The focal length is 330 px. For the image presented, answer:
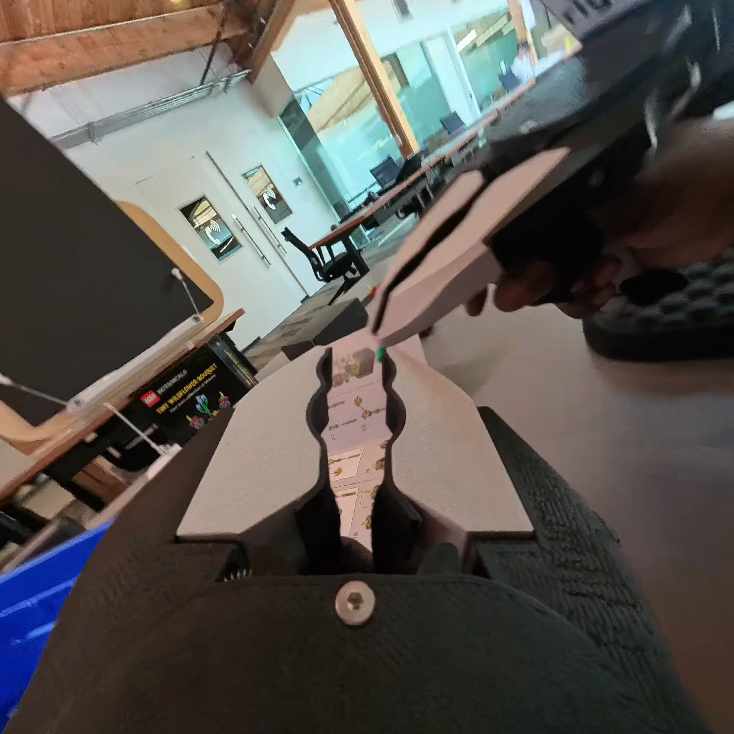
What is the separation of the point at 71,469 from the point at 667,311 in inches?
73.70

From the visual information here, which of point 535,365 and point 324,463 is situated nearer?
point 324,463

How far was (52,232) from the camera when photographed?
0.457 metres

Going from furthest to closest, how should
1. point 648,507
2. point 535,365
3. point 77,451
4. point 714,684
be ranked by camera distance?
point 77,451
point 535,365
point 648,507
point 714,684

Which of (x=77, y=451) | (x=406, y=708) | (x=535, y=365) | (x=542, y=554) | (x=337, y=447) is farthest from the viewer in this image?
(x=77, y=451)

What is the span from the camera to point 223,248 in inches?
181.44

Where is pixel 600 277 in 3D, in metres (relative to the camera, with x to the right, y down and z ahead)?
(0.108, -0.041, 0.157)

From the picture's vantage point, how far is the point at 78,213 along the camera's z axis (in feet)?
1.574

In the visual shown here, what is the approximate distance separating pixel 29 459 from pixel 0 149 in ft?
11.295

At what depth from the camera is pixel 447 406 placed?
95mm

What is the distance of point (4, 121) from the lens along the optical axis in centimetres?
46.7

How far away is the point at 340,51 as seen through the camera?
4.939 m

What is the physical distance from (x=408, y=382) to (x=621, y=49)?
141 millimetres

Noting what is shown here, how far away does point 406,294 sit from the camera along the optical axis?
0.440 ft

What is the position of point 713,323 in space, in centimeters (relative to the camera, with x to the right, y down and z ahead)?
(18.9, -2.4, 18.6)

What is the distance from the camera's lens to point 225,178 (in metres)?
4.663

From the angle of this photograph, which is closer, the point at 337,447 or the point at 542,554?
the point at 542,554

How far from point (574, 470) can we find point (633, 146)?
0.484 ft

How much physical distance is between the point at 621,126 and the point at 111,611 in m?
0.167

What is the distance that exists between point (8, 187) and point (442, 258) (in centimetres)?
64.4

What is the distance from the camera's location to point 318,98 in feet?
16.407

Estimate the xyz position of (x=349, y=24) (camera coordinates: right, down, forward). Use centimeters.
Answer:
(-20.1, -377.8, 375.1)
